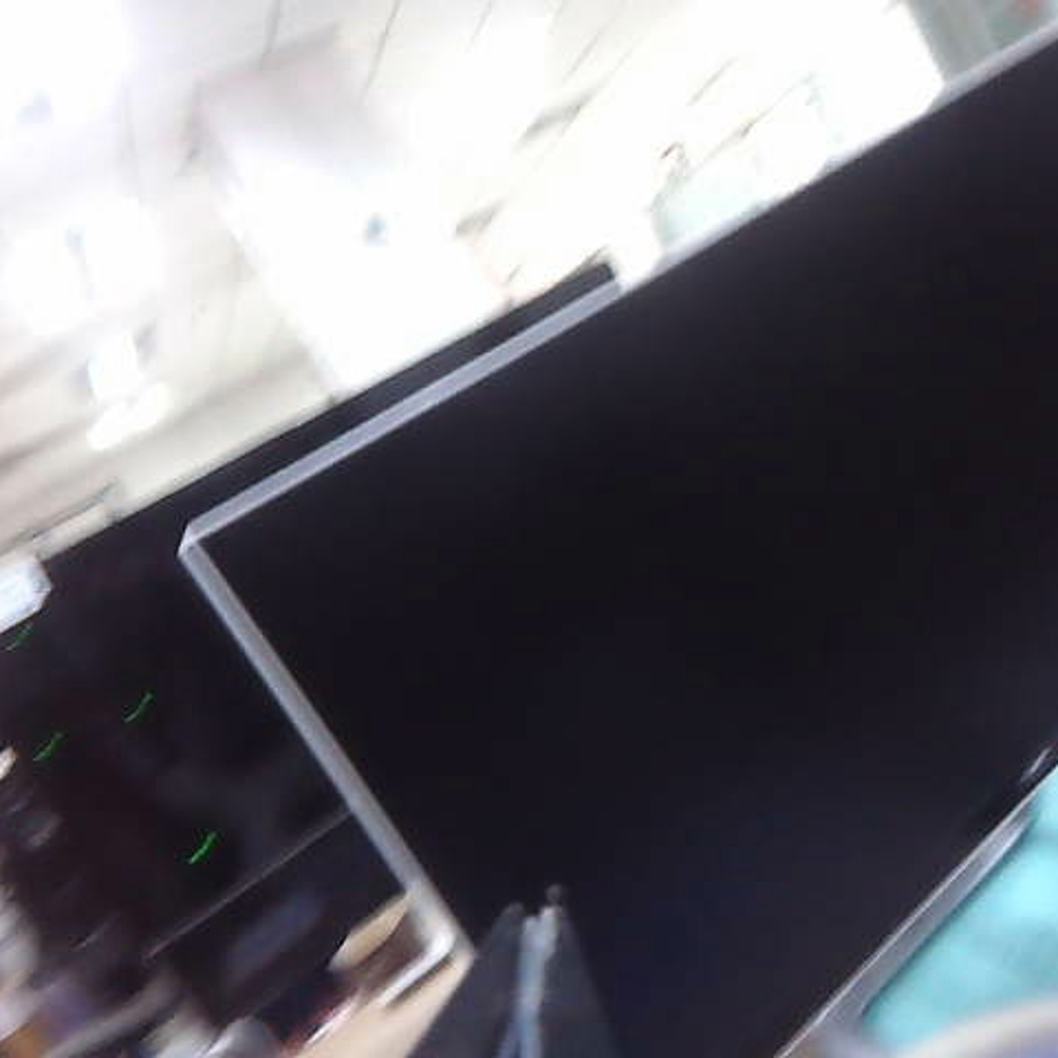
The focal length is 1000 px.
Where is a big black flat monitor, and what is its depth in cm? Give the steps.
Position in the image: (792, 574)
Edge pixels: (628, 293), (962, 858)
Span in pixels = √((962 − 628)² + (858 − 293)²) = 656 px
Actual span ≈ 30.9 cm
Distance from the camera = focal length × actual span / span in pixels = 1000 × 30.9 / 656 = 47.1 cm
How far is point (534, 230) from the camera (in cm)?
459.8
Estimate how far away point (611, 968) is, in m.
0.408
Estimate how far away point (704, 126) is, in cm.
487.2
